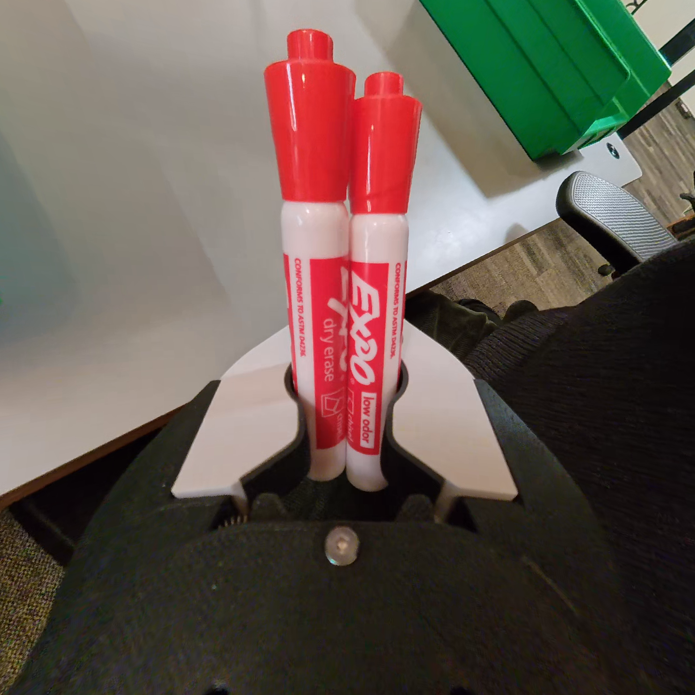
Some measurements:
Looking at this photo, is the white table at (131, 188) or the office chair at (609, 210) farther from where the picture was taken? office chair
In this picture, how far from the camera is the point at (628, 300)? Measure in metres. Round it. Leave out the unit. 0.18
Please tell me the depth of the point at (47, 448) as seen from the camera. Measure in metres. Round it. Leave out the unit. 0.12
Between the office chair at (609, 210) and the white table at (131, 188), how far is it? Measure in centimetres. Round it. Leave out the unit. 40
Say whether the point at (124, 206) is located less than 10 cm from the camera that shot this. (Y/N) N
